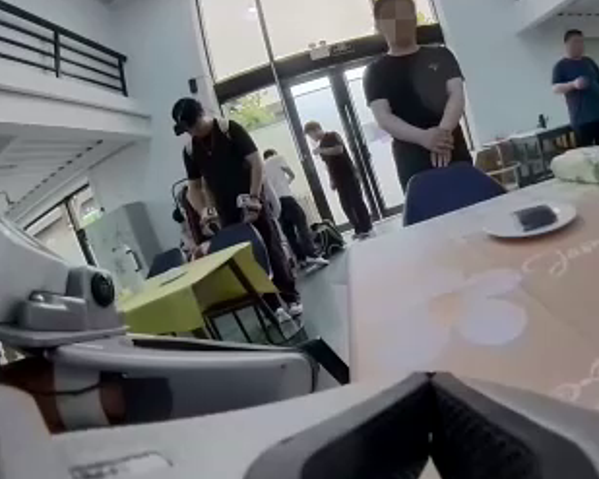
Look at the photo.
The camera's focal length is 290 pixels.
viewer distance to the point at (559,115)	2.95 metres
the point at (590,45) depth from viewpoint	2.51 metres
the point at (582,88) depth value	1.64 metres
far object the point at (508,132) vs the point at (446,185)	The point at (508,132)
